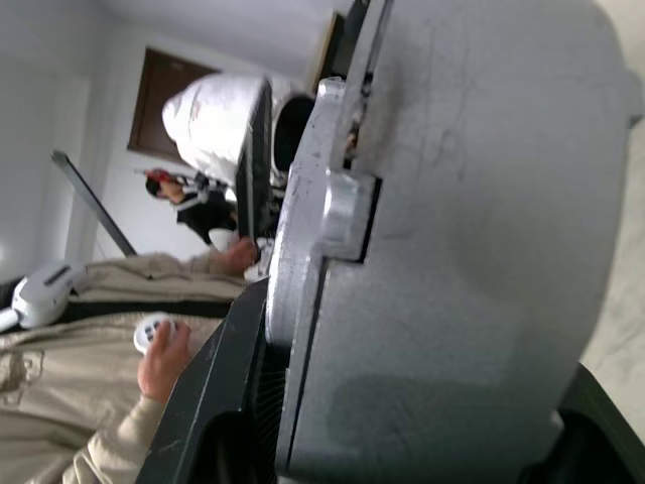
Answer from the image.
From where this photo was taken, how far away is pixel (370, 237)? Approximately 5.5 cm.
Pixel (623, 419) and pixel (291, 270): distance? roughly 5.6 cm
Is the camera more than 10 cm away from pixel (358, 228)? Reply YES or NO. NO
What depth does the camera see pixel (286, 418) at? I'd estimate 5.6 cm.
